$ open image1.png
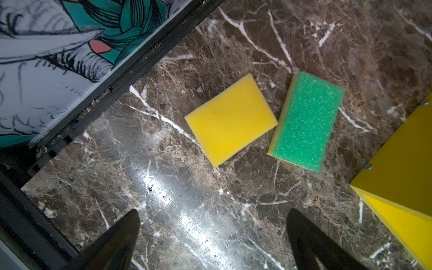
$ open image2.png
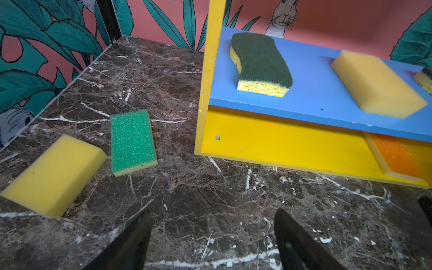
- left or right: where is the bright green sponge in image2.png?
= left
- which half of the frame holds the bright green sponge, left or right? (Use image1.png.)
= right
